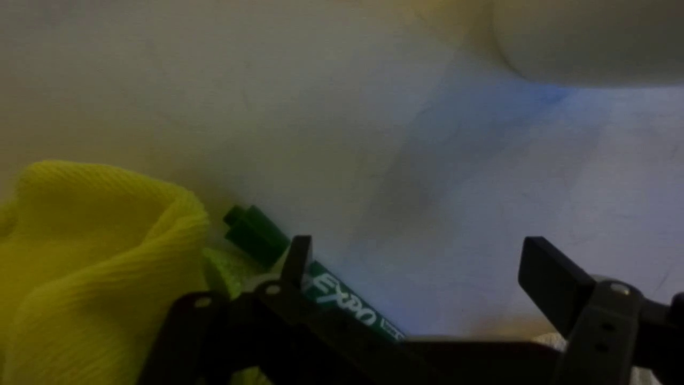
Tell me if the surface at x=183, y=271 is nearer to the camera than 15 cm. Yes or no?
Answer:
Yes.
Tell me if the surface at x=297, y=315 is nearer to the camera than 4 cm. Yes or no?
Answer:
No.
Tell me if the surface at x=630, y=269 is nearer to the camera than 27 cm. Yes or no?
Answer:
Yes.
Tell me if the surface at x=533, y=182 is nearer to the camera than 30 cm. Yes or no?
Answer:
Yes.
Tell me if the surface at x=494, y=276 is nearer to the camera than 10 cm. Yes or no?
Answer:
No.
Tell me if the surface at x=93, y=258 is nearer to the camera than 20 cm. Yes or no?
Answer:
Yes.
